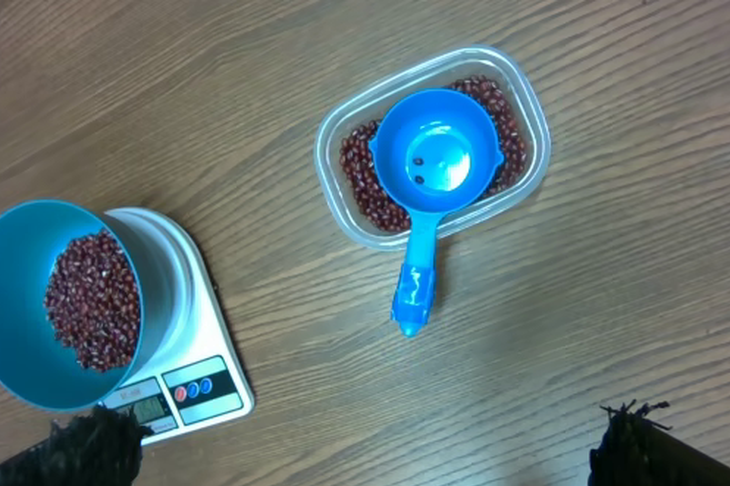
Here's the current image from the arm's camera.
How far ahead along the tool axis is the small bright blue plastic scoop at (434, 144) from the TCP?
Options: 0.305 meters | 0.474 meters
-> 0.305 meters
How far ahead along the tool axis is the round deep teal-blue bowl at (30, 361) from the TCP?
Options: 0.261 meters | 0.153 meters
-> 0.261 meters
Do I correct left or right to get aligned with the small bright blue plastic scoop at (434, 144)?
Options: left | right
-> right
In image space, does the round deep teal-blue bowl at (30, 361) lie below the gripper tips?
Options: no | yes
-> no
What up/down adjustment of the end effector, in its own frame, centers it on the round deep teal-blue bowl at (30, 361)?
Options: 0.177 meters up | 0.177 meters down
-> 0.177 meters down
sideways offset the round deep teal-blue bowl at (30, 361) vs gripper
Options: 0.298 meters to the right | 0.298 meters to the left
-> 0.298 meters to the left
